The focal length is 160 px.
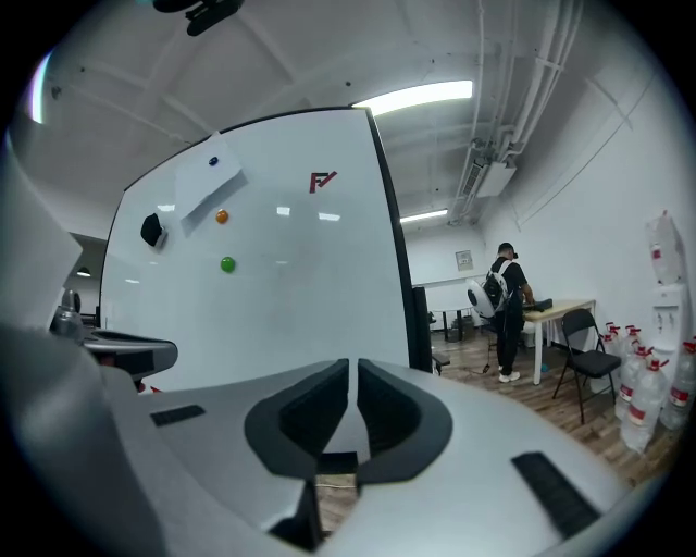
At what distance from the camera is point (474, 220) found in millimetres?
4357

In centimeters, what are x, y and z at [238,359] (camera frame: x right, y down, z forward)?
(-21.4, 15.7, 25.7)

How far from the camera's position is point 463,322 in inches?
148.13

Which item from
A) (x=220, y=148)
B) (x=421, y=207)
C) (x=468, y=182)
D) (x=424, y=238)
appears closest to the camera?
(x=220, y=148)

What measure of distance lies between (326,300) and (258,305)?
0.425ft

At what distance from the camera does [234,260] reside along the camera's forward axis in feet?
0.96

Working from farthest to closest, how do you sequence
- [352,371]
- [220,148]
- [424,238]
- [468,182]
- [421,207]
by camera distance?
[424,238]
[421,207]
[468,182]
[220,148]
[352,371]

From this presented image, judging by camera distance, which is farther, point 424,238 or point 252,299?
point 424,238

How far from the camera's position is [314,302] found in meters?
0.28

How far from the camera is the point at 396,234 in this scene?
1.012 feet

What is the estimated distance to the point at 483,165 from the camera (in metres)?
2.01

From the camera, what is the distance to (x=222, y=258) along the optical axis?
0.956 feet

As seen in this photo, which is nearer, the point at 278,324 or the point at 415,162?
the point at 278,324

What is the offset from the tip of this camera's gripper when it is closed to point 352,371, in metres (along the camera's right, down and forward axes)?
(0.010, 0.109, 0.153)

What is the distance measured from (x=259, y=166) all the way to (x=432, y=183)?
4.01 metres

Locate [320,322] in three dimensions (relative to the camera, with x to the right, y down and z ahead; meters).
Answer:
(-0.053, 0.079, 0.276)

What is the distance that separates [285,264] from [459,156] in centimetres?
376.6

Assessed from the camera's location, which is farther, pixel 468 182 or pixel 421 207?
pixel 421 207

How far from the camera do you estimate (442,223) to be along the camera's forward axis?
4.55m

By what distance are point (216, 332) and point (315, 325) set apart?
8.18 inches

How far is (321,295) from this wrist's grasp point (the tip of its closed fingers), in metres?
0.18

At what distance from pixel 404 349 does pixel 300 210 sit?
333 mm

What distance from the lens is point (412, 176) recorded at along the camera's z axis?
306.3 centimetres

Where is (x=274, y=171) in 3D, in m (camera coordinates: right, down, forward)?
(-0.183, -0.254, 0.333)

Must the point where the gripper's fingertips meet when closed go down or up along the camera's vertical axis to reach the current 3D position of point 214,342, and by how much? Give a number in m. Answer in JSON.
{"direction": "down", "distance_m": 0.077}

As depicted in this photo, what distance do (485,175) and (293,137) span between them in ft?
11.67

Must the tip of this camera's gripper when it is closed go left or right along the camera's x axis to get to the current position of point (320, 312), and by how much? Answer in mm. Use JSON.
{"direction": "left", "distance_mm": 47}
